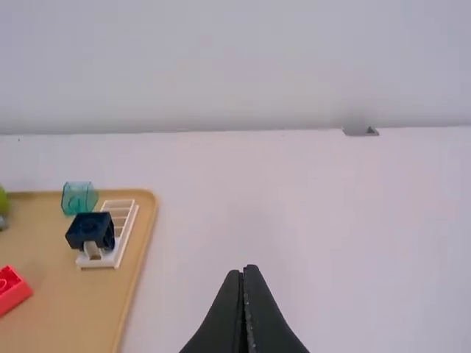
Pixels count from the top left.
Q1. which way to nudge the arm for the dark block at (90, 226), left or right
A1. left

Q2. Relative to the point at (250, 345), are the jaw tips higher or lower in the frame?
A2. higher

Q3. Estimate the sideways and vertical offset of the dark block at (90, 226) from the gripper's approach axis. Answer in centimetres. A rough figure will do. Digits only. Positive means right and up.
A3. -15, -10

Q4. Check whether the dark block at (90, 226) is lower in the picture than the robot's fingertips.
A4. no

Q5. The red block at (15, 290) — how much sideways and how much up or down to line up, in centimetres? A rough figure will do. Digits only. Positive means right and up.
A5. -21, -13

